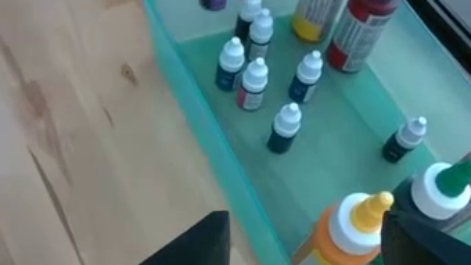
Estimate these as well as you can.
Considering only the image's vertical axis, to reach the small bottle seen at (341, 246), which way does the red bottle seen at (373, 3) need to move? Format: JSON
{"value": "down"}

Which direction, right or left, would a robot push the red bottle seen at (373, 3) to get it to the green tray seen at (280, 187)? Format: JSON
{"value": "left"}

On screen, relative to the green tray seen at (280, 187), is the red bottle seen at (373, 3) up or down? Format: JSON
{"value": "up"}

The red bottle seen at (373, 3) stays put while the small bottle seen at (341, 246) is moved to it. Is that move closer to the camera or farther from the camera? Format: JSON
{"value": "farther"}

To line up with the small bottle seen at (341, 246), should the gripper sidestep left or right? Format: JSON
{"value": "right"}

